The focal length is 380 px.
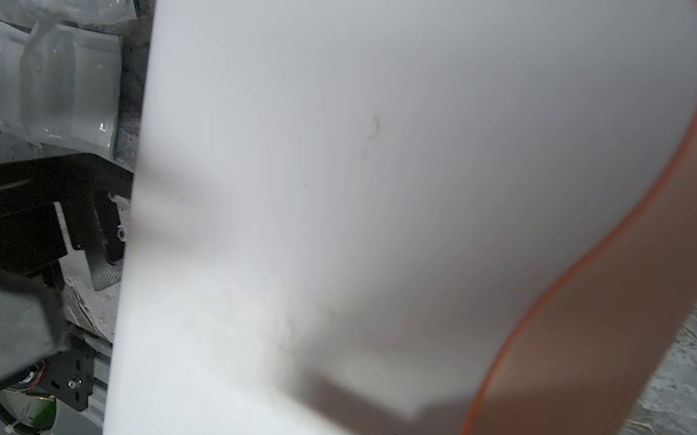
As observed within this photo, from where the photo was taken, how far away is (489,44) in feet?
0.262

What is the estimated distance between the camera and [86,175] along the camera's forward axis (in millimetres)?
186

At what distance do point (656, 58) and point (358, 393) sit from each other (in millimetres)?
92

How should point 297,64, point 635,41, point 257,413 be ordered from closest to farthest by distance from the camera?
point 635,41
point 297,64
point 257,413

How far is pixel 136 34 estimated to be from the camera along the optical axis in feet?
0.987

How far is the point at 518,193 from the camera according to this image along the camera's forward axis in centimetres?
8.4

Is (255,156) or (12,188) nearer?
(255,156)

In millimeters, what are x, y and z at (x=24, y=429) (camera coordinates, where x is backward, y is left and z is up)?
(-391, 374, -228)

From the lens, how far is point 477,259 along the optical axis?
0.090 m

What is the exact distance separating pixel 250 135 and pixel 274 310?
4.6 cm

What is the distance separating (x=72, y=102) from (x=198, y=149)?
1.013ft

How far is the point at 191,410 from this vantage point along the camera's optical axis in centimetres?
12.2

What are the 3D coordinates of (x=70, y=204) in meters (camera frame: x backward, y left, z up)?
(-0.188, 0.146, 0.006)

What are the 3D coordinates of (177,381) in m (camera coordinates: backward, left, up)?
(-0.123, 0.059, -0.053)

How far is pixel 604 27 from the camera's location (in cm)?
7.4

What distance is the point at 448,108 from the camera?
8.4cm

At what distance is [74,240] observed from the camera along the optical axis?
0.630 ft

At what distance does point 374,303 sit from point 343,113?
4.4 cm

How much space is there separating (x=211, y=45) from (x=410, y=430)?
0.109 meters

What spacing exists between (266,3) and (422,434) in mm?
109

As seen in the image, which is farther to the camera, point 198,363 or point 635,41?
point 198,363

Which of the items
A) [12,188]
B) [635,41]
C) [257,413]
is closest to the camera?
[635,41]
